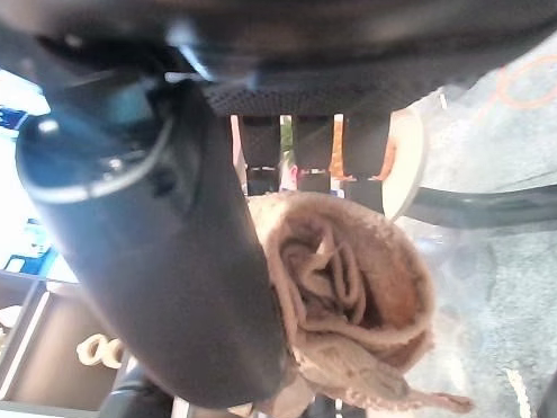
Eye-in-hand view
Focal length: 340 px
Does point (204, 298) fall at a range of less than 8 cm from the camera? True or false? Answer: True.
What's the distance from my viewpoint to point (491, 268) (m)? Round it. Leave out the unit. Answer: 0.68
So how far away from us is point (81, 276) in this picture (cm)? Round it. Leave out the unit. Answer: 6
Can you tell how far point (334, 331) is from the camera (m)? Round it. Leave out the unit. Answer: 0.08
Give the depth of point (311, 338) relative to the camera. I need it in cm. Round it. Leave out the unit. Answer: 8
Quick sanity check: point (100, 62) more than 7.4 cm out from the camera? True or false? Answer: False.
